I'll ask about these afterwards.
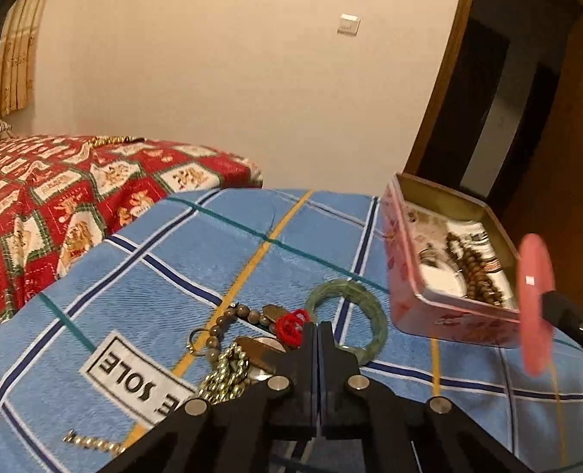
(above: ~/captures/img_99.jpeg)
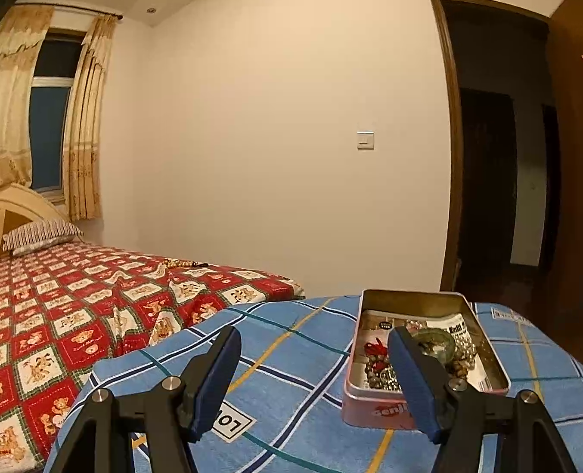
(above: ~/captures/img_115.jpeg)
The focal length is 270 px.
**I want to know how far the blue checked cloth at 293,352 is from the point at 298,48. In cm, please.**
approx 158.6 centimetres

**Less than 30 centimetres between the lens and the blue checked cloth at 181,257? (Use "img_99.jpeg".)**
yes

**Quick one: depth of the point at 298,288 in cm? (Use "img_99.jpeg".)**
Looks like 19.0 centimetres.

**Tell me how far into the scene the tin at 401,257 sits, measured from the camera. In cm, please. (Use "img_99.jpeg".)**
About 19.7 centimetres.

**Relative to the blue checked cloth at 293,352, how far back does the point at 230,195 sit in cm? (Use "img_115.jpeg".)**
The gap is 131.5 centimetres.

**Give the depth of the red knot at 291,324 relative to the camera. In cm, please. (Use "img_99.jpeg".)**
Looks like 14.9 centimetres.

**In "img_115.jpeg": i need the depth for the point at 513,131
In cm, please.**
194.9 centimetres or so.

